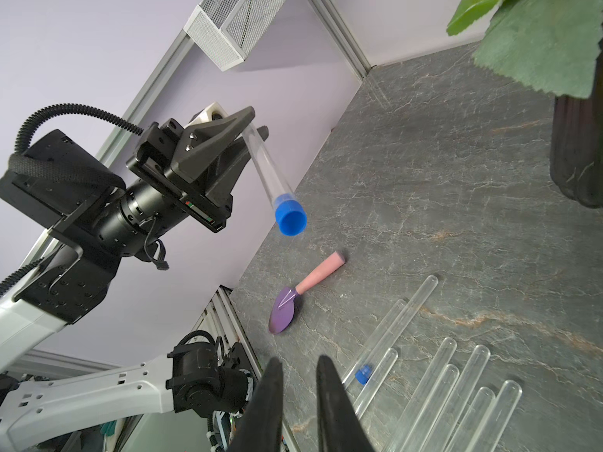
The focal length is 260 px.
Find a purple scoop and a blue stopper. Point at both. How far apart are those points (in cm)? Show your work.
Purple scoop: pixel (283, 312), depth ≈ 48.4 cm
Blue stopper: pixel (291, 217), depth ≈ 12.9 cm
Gap across the image ≈ 15.5 cm
Depth gap = 48.4 − 12.9 = 35.5 cm
Distance = √(gap across the image² + depth gap²) = √(15.5² + 35.5²) = 38.7 cm
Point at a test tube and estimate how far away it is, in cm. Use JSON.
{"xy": [386, 363], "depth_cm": 32.9}
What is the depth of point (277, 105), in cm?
66.5
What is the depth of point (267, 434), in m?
0.065
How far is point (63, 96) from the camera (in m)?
0.484
